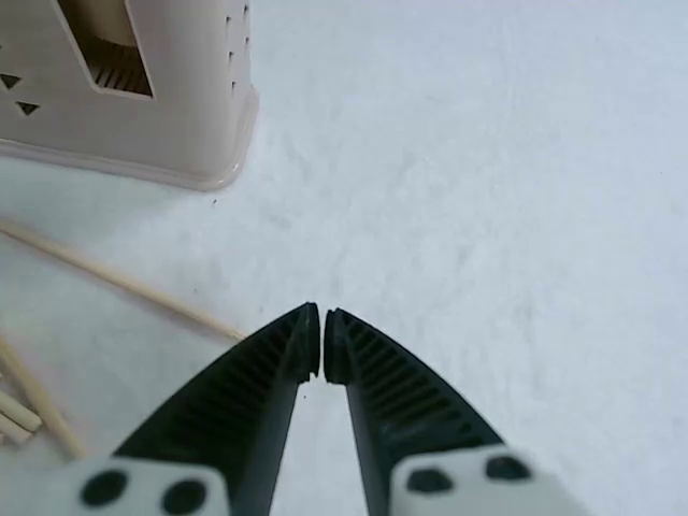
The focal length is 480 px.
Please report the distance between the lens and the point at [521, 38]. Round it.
32 cm

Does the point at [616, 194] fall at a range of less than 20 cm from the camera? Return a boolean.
false

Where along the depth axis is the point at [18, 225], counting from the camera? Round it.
22 cm

